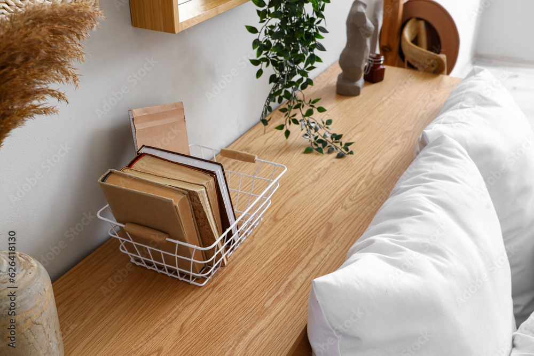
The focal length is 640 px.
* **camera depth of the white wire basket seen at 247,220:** 130 centimeters
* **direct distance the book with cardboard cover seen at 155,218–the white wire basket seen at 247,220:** 27 centimeters
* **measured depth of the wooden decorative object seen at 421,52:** 210 centimeters
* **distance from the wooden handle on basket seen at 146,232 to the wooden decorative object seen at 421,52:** 133 centimeters
